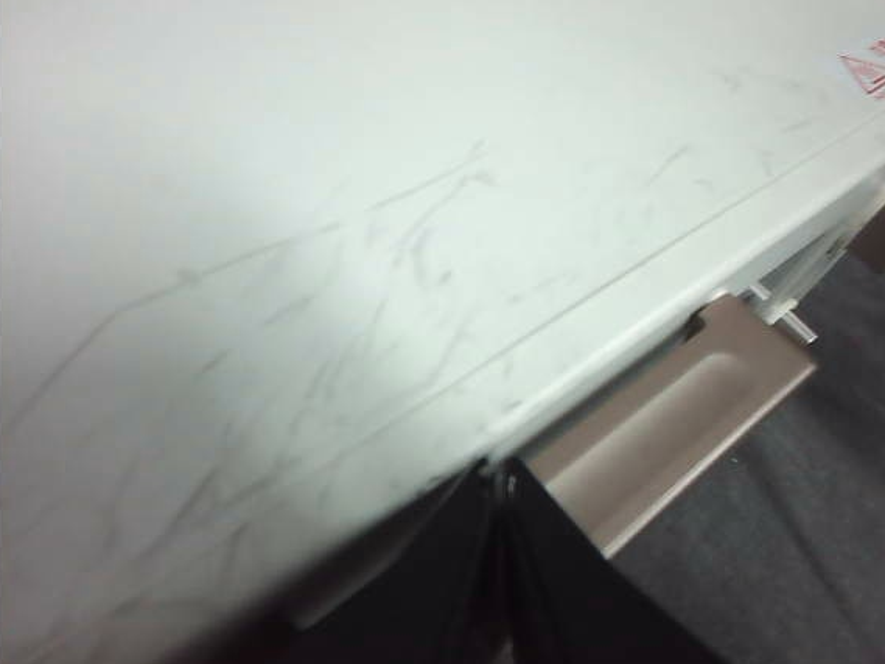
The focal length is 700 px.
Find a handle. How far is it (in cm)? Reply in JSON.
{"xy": [674, 428], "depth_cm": 14.7}
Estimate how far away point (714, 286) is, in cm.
16.0
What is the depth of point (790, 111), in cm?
19.6
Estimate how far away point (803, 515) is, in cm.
35.9
